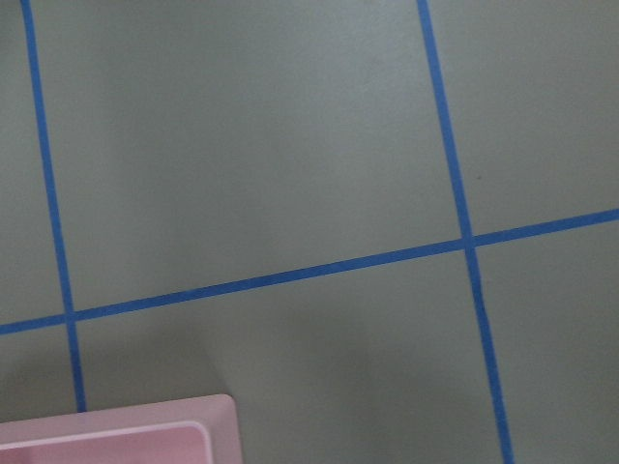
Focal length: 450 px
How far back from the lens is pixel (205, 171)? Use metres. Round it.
around 0.44 metres
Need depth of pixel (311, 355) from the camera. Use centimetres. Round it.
around 42 centimetres
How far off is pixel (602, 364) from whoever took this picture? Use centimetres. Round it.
around 40 centimetres
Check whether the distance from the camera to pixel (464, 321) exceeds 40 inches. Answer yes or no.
no
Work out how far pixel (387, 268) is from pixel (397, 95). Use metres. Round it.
around 0.17 metres
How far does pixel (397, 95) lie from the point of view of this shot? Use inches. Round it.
around 17 inches
